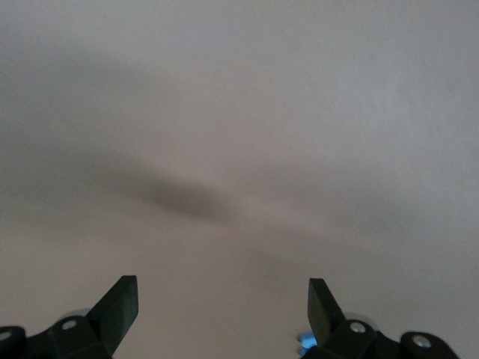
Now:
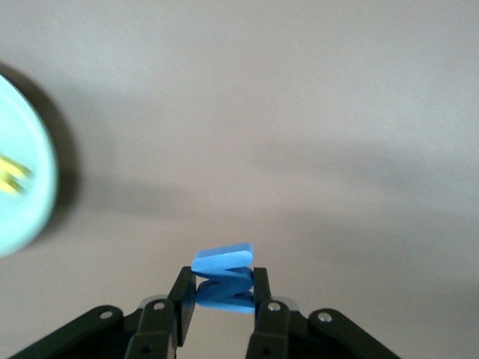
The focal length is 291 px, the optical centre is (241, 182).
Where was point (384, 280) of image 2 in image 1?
[297, 126]
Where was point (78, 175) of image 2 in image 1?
out of view
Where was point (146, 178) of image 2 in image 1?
out of view
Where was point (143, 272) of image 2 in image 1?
out of view
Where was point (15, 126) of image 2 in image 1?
out of view
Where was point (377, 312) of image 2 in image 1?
[281, 174]
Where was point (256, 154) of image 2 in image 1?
out of view
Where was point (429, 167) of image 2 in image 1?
out of view
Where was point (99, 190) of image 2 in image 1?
out of view
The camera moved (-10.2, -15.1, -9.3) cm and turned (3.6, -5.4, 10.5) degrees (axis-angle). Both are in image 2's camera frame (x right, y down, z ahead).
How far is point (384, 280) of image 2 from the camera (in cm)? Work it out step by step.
Match in image 1: (297, 126)
Lens distortion: small
Corrected for the turn = (297, 126) rotated by (-3.6, 5.4, -10.5) degrees = (315, 132)
Shift in y = 132 − 280 = -148 px
Pixels from centre = 132 − 182 = -50 px
Depth = (focal length × move down − pixels from centre × move ahead) ÷ shift = (291 × (-15.1) − (-50) × (-9.3)) ÷ (-148) = (-4394.1 − 465) ÷ (-148) = -4859.1 ÷ (-148) = 32.8 cm
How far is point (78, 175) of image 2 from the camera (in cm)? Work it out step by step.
Match in image 1: out of view, so can't triangulate
Estimated depth ≈ 29.2 cm
